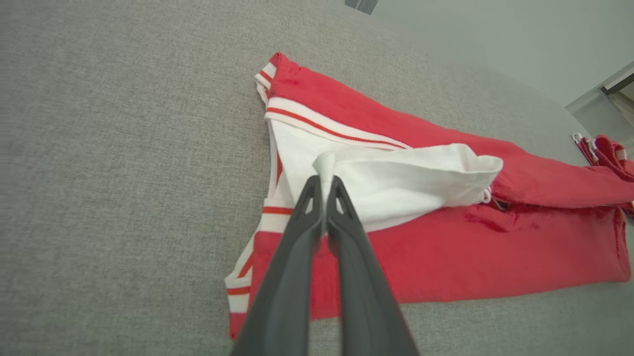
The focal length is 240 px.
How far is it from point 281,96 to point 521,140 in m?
0.325

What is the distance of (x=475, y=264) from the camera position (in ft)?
0.587

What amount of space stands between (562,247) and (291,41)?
34.2cm

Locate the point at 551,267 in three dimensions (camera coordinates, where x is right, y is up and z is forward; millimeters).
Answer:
(215, -91, 210)

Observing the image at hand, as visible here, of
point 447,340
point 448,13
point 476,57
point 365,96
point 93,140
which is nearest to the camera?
point 93,140

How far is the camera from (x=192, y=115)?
0.159 metres

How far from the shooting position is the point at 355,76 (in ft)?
0.795

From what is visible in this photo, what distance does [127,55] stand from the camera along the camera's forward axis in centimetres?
16.4

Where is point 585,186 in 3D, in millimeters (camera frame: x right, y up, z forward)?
(273, -18, 231)

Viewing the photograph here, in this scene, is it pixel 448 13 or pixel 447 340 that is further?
pixel 448 13

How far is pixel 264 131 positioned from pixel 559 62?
1093 millimetres

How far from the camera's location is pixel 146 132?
0.143 metres

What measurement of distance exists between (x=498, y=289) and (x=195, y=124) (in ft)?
0.833

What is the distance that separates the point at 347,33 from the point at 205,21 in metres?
0.160

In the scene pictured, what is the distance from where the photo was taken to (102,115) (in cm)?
13.8

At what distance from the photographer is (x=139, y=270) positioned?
11.4 cm

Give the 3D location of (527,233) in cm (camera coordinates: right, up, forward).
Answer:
(19.7, -6.1, 21.8)

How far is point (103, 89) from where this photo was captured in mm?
146

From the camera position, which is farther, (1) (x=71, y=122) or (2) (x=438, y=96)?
(2) (x=438, y=96)

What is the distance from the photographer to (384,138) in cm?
19.4

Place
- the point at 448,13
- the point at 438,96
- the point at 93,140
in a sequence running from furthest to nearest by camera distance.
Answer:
the point at 448,13 > the point at 438,96 > the point at 93,140

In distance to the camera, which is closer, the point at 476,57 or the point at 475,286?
the point at 475,286

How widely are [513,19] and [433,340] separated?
34.52 inches
